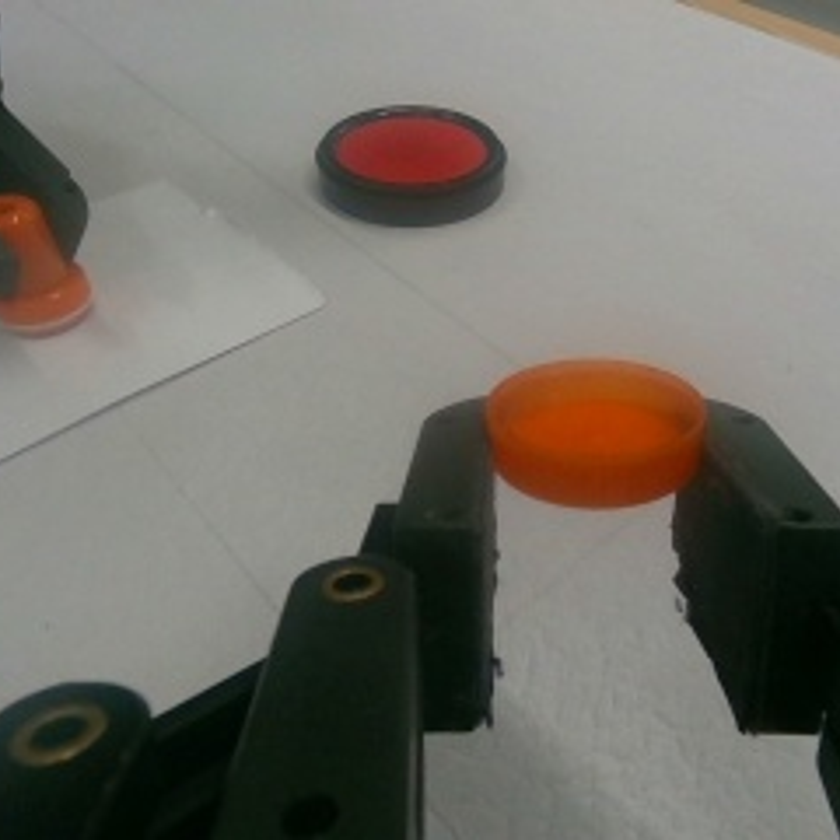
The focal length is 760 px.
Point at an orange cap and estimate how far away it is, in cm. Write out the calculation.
Pixel: (50, 302)
Edge pixels: (24, 196), (46, 334)
Span in pixels = sqrt((46 - 24)^2 + (334 - 196)^2) = 140 px
True span ≈ 3.7 cm
Depth = focal length * true span / span in pixels = 760 * 3.7 / 140 = 20.1 cm
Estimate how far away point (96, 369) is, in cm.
20.5
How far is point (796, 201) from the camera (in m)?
0.290
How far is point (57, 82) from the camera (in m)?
0.326
